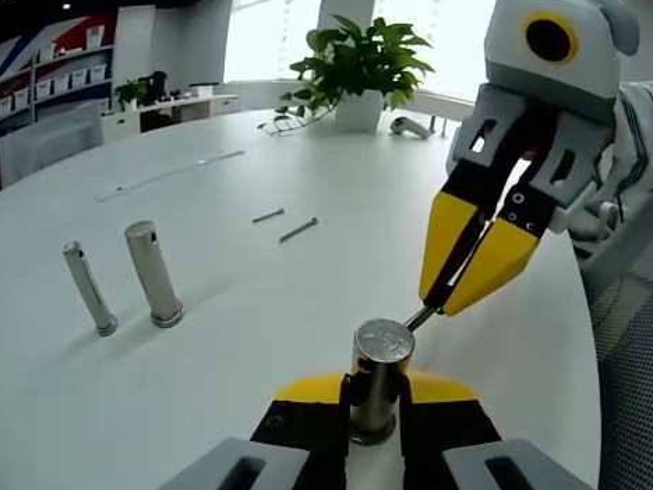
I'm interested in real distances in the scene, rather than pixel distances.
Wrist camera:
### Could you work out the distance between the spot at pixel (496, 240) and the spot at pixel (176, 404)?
The distance is about 17.2 centimeters.

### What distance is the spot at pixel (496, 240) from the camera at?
10.8 centimeters or so.

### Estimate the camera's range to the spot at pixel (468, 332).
Around 17.2 centimeters.

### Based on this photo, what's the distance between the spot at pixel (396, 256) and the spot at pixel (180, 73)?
They're about 539.7 centimeters apart.

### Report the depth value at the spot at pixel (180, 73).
About 397.3 centimeters from the camera.

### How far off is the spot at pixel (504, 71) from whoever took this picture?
10.0 centimeters from the camera.

